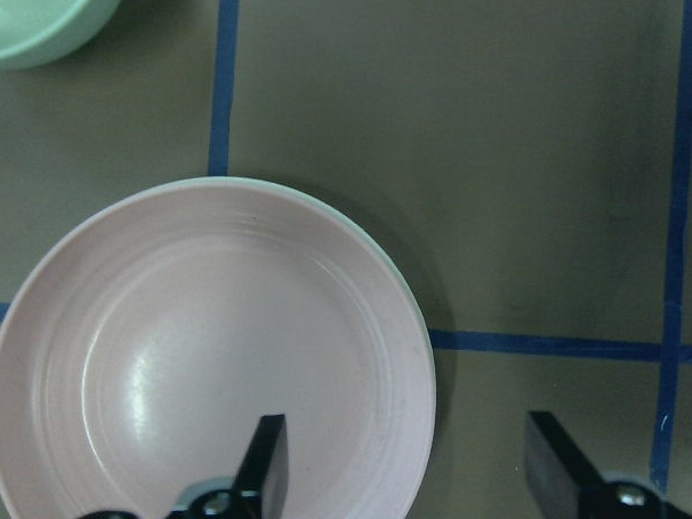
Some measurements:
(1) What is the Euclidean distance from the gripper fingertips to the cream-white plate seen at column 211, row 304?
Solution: Roughly 0.156 m
